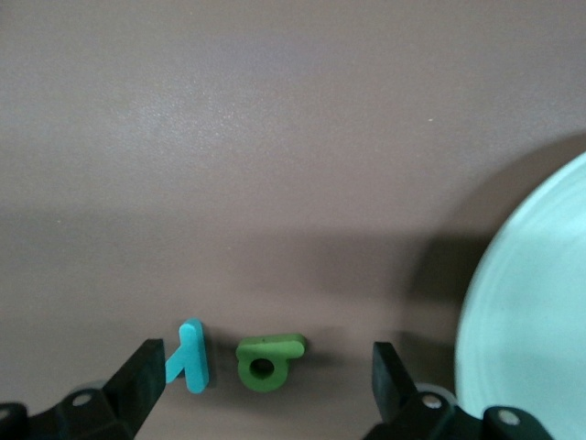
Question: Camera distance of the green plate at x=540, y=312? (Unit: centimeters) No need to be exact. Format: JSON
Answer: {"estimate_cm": 16}

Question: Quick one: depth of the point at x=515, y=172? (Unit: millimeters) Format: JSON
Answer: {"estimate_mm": 157}

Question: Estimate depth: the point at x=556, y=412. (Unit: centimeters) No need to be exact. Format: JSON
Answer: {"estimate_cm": 16}

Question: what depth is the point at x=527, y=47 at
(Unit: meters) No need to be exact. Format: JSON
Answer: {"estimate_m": 0.15}

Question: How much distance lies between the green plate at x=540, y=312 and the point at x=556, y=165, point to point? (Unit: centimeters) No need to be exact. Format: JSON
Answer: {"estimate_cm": 7}

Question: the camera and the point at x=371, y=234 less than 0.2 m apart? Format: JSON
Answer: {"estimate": true}

